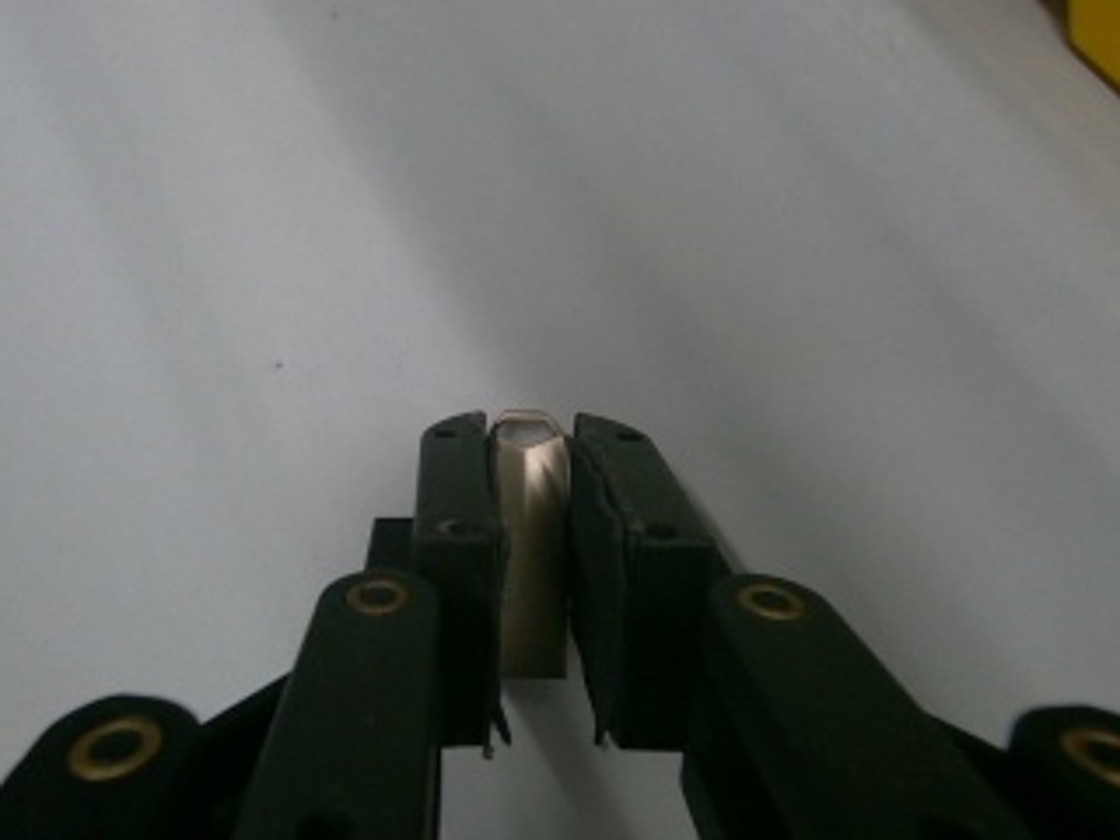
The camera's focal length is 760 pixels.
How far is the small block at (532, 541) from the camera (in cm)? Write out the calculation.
Physical size ≈ 3.2 cm
Edges: (532, 411), (532, 677)
Size in the image = 677 - 411 = 266 px
Distance from the camera = focal length * physical size / size in the image = 760 * 3.2 / 266 = 9.1 cm
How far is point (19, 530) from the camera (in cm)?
11.5
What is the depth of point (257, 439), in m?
0.119
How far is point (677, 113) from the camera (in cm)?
13.9
